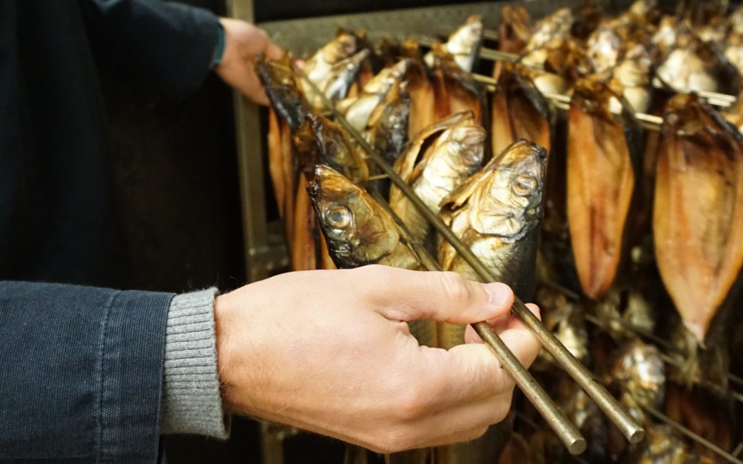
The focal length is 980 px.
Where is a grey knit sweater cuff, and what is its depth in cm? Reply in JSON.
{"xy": [192, 370], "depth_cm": 49.0}
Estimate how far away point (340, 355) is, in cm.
47.0
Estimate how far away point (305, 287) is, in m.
0.488
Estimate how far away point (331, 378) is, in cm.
47.2
